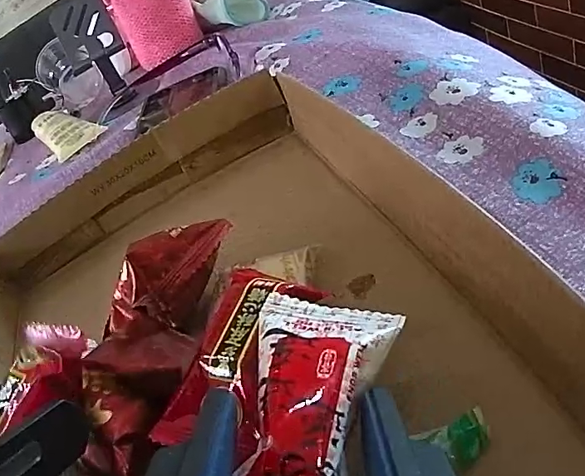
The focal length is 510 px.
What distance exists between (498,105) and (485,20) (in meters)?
0.983

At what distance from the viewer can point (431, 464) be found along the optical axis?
8.5cm

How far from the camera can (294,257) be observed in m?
0.187

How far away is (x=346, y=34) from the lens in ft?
1.130

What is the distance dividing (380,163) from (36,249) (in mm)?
204

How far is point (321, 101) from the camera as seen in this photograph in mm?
226

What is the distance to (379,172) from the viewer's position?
0.192 meters

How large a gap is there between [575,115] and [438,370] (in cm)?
15.1

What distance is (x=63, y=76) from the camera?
54.9 cm

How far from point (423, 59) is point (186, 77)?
229 millimetres

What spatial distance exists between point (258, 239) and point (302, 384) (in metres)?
0.115

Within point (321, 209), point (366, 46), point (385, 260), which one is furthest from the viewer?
point (366, 46)

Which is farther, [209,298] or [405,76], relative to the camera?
[405,76]

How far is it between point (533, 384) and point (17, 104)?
1.968 feet

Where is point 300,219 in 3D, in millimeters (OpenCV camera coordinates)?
(3, -8, 224)

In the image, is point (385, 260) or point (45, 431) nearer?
point (45, 431)

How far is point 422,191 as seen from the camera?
0.162 m

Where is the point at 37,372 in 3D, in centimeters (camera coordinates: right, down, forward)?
(-7.8, 4.0, 13.8)

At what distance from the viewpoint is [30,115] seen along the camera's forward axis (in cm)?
54.3

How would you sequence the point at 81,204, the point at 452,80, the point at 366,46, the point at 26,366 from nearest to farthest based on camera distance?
the point at 26,366 < the point at 452,80 < the point at 81,204 < the point at 366,46

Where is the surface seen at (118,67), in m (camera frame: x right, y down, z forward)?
(-0.189, -0.187, 0.514)

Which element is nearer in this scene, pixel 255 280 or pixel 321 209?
pixel 255 280

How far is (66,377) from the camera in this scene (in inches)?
5.59
